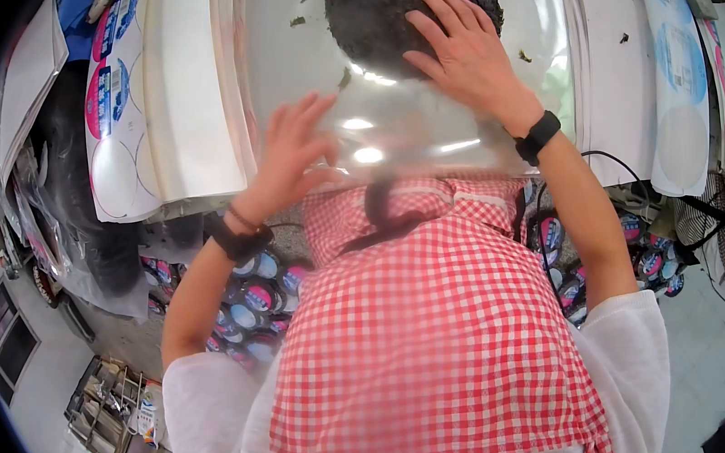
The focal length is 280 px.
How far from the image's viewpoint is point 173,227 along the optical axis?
561 mm

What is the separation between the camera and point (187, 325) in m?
0.256

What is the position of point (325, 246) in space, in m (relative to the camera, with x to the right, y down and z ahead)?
(-0.046, 0.025, 0.346)

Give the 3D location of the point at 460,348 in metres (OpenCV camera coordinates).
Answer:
(0.056, 0.071, 0.145)

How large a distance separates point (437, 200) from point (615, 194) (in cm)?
113.0

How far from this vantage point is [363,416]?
133 millimetres

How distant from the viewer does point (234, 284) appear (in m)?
1.227

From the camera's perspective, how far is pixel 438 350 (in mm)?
147

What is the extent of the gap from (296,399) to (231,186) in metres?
0.296

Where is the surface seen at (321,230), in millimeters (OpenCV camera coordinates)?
(-56, 5, 377)

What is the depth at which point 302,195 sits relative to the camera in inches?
13.04

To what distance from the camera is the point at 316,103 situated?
1.011ft

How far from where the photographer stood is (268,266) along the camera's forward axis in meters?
1.225

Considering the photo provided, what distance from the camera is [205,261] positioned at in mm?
287
